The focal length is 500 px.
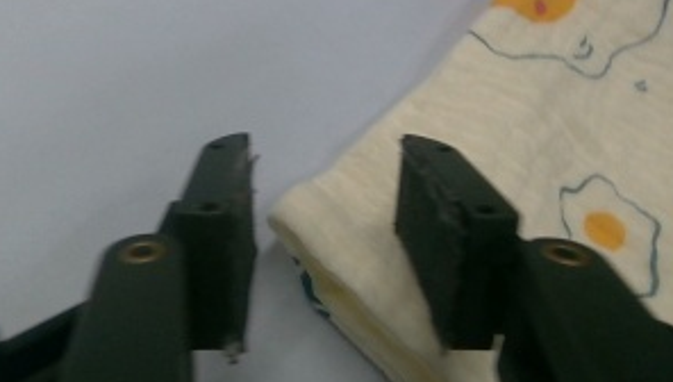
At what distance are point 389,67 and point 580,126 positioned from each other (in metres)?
0.055

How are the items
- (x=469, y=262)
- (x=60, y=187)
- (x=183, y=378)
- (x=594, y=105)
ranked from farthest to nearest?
(x=594, y=105)
(x=60, y=187)
(x=469, y=262)
(x=183, y=378)

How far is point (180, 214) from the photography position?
0.076m

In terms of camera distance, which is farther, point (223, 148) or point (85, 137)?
point (85, 137)

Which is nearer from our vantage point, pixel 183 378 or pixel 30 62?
pixel 183 378

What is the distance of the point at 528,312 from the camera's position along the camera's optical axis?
0.231ft

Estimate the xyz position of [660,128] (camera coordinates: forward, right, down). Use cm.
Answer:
(14.5, 9.0, -1.7)

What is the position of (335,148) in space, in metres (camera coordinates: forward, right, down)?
(0.137, -0.001, -0.012)

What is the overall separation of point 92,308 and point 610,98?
0.142 m

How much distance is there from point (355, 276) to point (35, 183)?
8.5cm

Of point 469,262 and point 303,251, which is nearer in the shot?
point 469,262

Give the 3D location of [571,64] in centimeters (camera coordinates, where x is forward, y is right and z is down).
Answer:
(14.3, 6.5, -3.5)

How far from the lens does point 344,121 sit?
0.464 ft

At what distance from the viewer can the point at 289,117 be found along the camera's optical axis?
0.457 feet

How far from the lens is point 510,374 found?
75 millimetres

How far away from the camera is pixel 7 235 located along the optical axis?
0.110 m

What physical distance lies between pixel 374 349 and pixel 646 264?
2.53 inches

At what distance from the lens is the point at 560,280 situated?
2.75 inches

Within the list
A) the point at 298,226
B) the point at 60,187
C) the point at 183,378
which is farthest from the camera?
the point at 60,187

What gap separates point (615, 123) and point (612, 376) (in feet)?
0.340

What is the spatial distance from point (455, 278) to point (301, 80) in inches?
3.44

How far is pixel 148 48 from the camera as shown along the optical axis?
0.468 ft

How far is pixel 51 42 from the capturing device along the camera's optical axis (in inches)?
5.44
